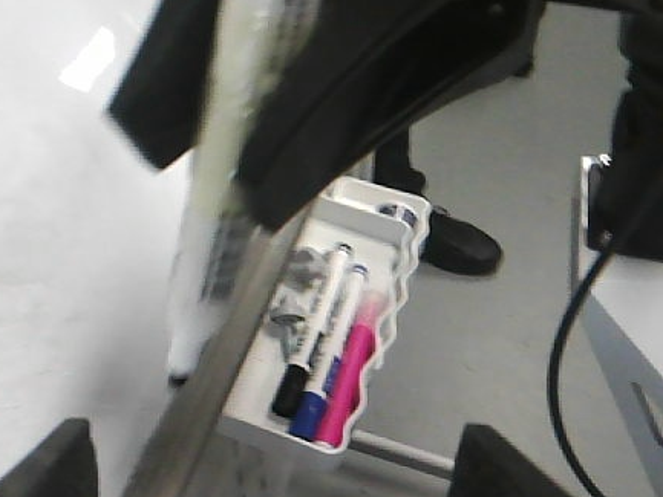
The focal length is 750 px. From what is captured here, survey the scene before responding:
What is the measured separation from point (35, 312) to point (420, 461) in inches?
36.87

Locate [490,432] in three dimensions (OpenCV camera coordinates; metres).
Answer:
(0.024, 0.027, 0.115)

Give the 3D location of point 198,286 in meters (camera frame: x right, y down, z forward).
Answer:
(-0.027, 0.008, 0.152)

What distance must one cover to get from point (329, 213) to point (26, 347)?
0.35 metres

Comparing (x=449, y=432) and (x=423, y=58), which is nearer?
(x=423, y=58)

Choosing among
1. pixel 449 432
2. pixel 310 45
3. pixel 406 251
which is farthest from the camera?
pixel 449 432

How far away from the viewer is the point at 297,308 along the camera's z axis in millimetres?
497

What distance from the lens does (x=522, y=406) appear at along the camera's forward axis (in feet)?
4.23

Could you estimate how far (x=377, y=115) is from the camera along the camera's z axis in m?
0.14

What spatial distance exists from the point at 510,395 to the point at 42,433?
115.0cm

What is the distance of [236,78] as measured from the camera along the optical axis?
0.13 metres

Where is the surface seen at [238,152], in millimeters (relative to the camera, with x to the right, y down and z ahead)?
(-16, -17, 131)

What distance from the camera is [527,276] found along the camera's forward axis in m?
1.48

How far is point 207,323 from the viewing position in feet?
0.52

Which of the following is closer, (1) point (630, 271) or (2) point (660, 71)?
(2) point (660, 71)

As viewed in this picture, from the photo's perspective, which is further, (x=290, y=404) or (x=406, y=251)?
(x=406, y=251)

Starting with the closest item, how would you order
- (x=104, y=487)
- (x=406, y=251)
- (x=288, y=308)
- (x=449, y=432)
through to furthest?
(x=104, y=487), (x=288, y=308), (x=406, y=251), (x=449, y=432)

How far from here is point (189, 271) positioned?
15.1 centimetres

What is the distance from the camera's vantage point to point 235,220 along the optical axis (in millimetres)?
143

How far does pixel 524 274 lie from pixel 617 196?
1031 mm

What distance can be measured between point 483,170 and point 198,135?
1.57 metres

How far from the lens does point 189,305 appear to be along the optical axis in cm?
15.6

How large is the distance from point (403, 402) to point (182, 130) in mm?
1167
